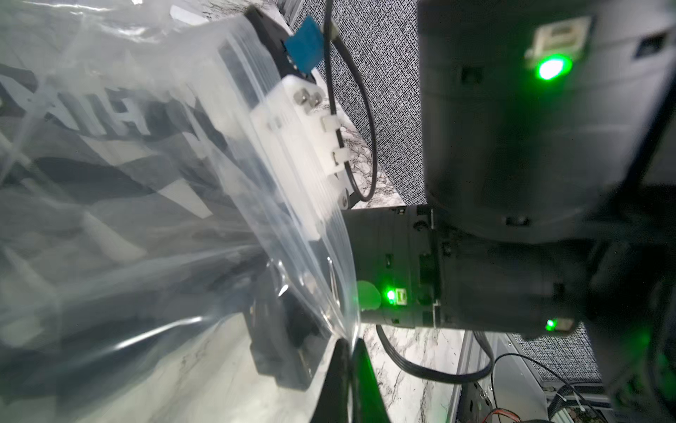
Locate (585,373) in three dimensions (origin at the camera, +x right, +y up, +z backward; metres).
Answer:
(0.514, -0.316, -0.503)

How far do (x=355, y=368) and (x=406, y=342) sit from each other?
0.302 meters

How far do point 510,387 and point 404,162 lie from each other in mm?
470

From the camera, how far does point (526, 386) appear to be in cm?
50.5

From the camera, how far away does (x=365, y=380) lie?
0.071m

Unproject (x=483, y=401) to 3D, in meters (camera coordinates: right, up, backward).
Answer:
(0.221, -0.279, -0.378)

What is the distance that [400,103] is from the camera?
0.473m

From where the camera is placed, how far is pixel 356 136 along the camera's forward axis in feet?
1.503

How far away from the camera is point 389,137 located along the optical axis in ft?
1.679

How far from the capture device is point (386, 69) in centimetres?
46.0

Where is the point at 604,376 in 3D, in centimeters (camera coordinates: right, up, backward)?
(8.0, -4.7, -7.3)

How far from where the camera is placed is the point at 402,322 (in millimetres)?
104

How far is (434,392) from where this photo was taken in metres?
0.333

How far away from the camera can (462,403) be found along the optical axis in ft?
1.147
